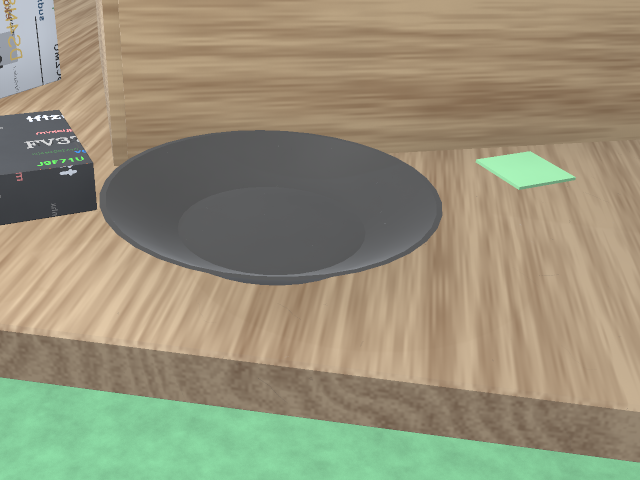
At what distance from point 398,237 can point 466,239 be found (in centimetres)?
5.2

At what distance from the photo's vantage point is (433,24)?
502 mm

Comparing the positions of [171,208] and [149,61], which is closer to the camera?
[171,208]

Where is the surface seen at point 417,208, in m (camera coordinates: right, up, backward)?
(0.052, 0.017, -0.423)

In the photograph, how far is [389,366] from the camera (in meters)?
0.33

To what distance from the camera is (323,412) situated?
34.1 cm

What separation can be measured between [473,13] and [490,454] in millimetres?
1276

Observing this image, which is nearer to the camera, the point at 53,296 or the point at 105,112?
the point at 53,296

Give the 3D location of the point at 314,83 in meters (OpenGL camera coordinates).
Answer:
(-0.003, 0.098, -0.500)

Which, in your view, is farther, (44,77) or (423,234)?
(44,77)

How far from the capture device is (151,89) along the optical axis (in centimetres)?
47.4

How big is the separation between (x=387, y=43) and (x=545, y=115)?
134 mm

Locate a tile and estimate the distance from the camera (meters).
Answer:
[525, 170], 0.520 meters

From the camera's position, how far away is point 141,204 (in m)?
0.42

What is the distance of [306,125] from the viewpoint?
512 mm

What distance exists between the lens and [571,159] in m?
0.55

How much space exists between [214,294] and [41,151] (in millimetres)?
140

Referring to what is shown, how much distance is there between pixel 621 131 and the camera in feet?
1.91
